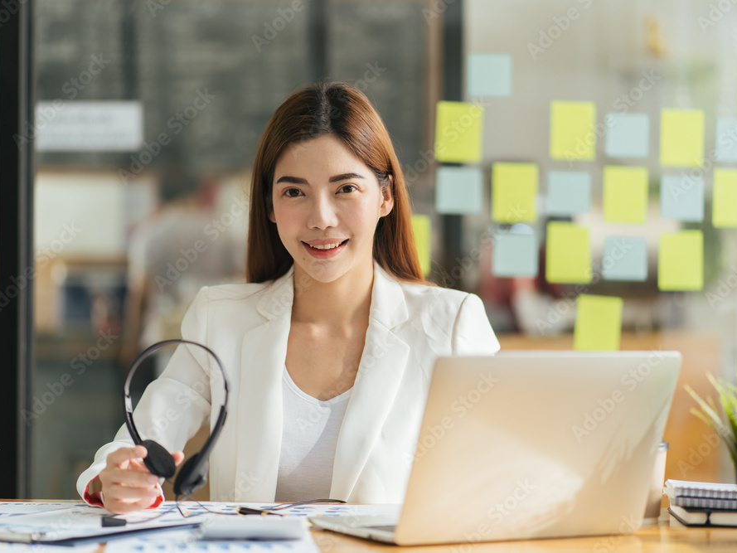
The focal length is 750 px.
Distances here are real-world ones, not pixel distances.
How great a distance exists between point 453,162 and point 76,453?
5.97 ft

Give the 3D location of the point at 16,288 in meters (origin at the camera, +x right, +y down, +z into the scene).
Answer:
(-0.89, 0.03, 1.92)

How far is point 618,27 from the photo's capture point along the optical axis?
2.85 metres

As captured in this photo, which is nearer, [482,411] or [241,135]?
[482,411]

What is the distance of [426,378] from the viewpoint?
1.55 metres

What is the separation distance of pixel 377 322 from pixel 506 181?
1386mm

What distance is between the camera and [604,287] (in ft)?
9.20

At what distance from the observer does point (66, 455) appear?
115 inches

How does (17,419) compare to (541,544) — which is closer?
(541,544)

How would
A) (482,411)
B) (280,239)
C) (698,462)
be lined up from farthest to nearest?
(698,462), (280,239), (482,411)

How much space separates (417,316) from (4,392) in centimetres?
110

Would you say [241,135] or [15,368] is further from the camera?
[241,135]

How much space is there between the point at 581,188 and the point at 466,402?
2.05 metres

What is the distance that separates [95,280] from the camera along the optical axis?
290 centimetres

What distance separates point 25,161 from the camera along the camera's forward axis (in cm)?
197

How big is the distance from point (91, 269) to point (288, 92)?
102 cm

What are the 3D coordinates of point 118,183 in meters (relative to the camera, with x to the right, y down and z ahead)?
(-0.95, -0.35, 2.87)

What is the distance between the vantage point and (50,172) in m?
2.87

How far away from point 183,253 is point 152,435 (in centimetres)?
156

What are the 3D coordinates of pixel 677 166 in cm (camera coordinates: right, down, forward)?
(116, -41, 278)

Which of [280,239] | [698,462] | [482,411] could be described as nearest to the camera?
[482,411]

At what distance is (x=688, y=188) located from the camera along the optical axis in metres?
2.79

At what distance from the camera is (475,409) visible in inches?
36.2
